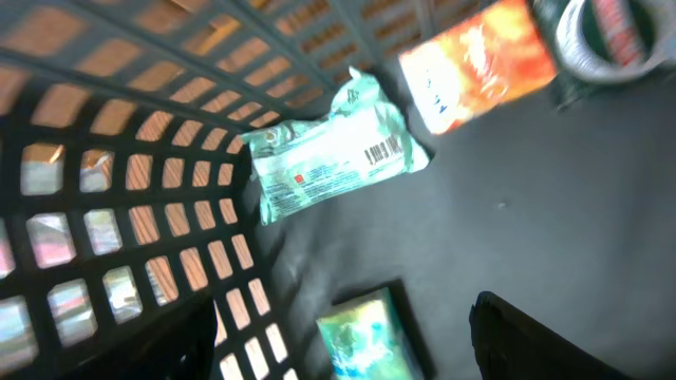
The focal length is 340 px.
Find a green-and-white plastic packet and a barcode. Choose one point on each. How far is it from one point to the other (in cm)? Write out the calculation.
Green-and-white plastic packet: at (322, 157), depth: about 22.4 cm
Barcode: at (386, 149), depth: about 21.9 cm
Offset across the image: about 4.1 cm
Depth offset = 22.4 - 21.9 = 0.5 cm
Distance = sqrt(offset across the image^2 + depth offset^2) = sqrt(4.1^2 + 0.5^2) = 4.1 cm
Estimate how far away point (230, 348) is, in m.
0.211
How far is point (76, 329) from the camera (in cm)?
15.0
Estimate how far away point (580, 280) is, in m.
0.203
